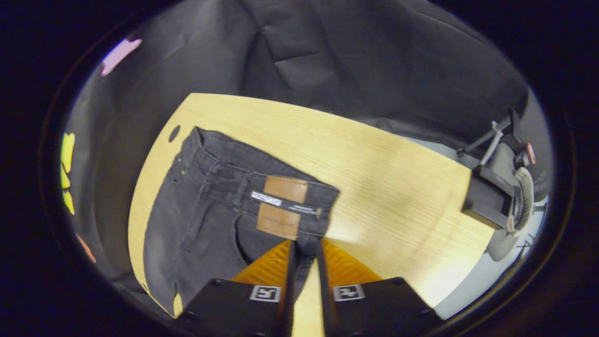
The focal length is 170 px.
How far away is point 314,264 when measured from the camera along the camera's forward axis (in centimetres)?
12.9

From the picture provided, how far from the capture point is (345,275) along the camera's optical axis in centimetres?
7.7

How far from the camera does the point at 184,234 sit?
0.593ft

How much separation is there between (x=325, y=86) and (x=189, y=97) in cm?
64.7

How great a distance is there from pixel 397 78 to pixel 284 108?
70.1 centimetres

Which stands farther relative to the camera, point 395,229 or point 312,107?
point 312,107

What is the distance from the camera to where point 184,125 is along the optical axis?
1.082ft

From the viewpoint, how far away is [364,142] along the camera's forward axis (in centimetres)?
16.4

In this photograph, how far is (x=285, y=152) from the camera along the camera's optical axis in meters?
0.190

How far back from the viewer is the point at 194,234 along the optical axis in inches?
6.84

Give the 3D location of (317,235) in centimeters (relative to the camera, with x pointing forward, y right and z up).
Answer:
(13.7, 1.6, -6.9)

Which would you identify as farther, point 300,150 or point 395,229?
point 300,150

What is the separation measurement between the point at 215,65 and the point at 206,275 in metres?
0.686

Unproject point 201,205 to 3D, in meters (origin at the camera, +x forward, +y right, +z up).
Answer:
(0.186, -0.131, -0.054)

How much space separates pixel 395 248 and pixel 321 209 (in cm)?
8.2

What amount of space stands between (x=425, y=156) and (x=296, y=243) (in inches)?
6.41

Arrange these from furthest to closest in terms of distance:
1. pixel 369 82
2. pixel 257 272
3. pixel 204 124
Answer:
pixel 369 82
pixel 204 124
pixel 257 272

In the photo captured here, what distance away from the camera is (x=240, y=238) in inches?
6.10

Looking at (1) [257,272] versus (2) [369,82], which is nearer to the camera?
(1) [257,272]

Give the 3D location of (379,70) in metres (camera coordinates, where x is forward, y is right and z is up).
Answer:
(0.566, 0.362, 0.518)

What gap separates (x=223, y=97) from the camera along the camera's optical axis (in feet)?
0.996

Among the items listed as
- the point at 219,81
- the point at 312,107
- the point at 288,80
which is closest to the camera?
the point at 219,81

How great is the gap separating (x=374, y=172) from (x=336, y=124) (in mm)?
77
